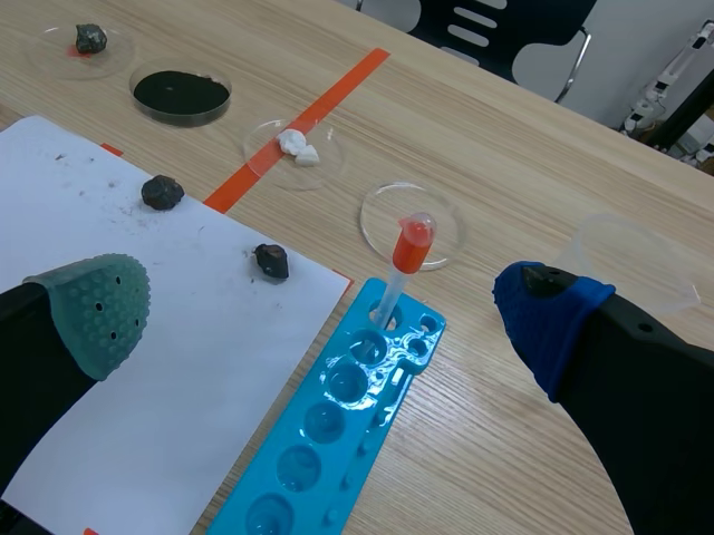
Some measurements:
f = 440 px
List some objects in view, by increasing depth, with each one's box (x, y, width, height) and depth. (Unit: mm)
tube with orange cap: [373, 213, 63, 116], 159 mm
blue test tube rack: [208, 279, 237, 256], 189 mm
white paper sheet: [0, 117, 347, 418], 238 mm
clear plastic container: [552, 214, 147, 103], 286 mm
black rock: [254, 244, 35, 36], 304 mm
black rock: [142, 175, 42, 36], 319 mm
clear petri dish: [359, 182, 108, 89], 376 mm
clear petri dish: [239, 119, 106, 72], 377 mm
white chunk: [296, 145, 24, 21], 382 mm
white chunk: [277, 129, 30, 27], 383 mm
black rock: [76, 23, 31, 31], 402 mm
petri dish with black powder: [129, 58, 103, 69], 403 mm
clear petri dish: [26, 25, 108, 55], 404 mm
black chair: [408, 0, 189, 103], 1003 mm

